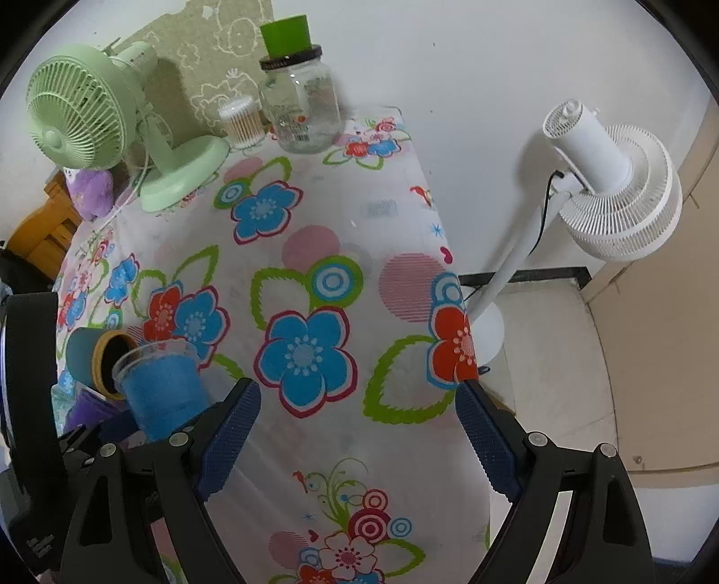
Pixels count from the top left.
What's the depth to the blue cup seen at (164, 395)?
approx. 14.2 cm
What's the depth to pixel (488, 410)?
approx. 8.9 cm
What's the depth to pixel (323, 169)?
approx. 30.0 cm
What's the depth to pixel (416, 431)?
approx. 17.5 cm
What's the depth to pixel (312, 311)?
approx. 22.1 cm
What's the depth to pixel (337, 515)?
approx. 15.2 cm
